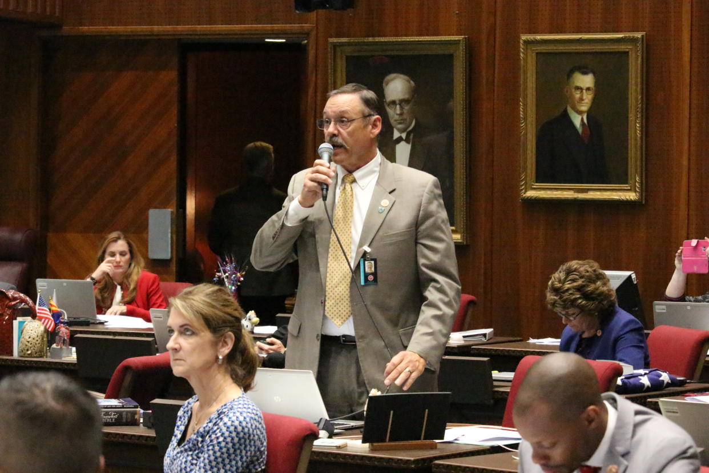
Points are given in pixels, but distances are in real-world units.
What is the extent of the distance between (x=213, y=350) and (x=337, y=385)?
3.44 ft

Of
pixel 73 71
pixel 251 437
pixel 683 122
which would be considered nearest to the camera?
pixel 251 437

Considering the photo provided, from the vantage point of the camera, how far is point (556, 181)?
15.6m

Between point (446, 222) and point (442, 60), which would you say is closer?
point (446, 222)

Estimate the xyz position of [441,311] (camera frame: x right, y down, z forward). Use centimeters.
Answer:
(28, 24, 732)

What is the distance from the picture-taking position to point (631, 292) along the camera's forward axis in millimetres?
12367

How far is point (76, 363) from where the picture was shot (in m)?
11.4

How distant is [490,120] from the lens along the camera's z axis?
15.9 metres

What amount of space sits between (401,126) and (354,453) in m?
9.63

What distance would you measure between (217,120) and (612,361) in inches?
506

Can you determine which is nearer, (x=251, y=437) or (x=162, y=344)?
(x=251, y=437)

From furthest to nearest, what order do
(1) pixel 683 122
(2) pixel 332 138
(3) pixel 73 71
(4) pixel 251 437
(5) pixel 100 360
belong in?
1. (3) pixel 73 71
2. (1) pixel 683 122
3. (5) pixel 100 360
4. (2) pixel 332 138
5. (4) pixel 251 437

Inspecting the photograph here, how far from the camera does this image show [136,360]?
884 cm

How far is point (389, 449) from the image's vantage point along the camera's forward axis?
6805 millimetres

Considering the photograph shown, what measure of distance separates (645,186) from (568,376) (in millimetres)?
10953

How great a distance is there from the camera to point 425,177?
770 centimetres

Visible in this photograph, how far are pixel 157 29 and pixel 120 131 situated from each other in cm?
101

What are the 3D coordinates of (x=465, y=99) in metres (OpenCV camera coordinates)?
(0.79, -0.97, 15.90)

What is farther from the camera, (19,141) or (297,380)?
(19,141)

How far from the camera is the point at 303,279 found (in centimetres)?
770

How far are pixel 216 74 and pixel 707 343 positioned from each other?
37.6 ft

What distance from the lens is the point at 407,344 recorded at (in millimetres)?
7578

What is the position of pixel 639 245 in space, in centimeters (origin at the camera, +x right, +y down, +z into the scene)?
(194, 6, 1527)
